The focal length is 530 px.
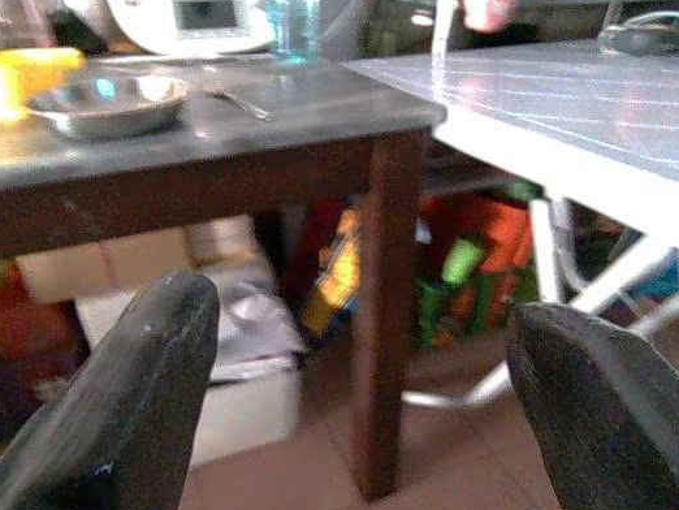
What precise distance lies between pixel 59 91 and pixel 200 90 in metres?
0.179

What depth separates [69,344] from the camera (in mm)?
1076

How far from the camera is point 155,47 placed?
809mm

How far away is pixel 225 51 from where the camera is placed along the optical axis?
0.835 m

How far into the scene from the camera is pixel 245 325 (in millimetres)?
976

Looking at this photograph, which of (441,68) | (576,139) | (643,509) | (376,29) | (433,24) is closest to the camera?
(643,509)

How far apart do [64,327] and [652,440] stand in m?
1.171

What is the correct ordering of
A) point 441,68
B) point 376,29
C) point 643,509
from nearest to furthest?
point 643,509 → point 441,68 → point 376,29

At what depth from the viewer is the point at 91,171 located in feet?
1.518

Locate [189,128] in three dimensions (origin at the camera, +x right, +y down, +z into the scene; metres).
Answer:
(-0.151, -0.127, 0.527)

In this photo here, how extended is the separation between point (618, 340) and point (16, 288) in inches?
44.89

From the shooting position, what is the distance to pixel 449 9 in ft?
2.948

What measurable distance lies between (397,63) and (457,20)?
0.555ft

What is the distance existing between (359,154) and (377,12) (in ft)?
2.108

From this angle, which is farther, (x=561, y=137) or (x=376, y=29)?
(x=376, y=29)

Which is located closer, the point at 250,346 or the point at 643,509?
the point at 643,509

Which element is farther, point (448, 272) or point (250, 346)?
point (448, 272)

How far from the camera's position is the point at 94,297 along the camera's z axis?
3.318ft

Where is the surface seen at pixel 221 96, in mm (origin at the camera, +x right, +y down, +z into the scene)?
(-142, -190, 636)

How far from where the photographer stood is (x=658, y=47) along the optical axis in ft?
2.816

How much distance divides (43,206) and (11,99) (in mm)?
157

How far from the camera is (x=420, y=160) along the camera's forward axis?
62.0cm

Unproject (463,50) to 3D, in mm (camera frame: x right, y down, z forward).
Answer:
(220, -364, 947)
